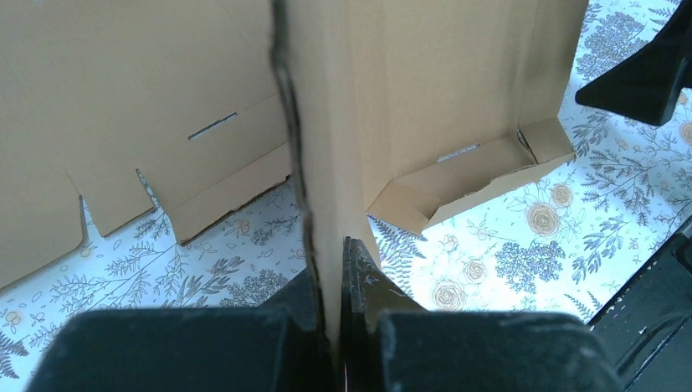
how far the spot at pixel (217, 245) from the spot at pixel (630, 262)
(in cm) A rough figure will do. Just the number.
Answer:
45
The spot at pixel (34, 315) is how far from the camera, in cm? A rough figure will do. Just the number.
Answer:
33
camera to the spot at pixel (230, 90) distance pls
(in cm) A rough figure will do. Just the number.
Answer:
42
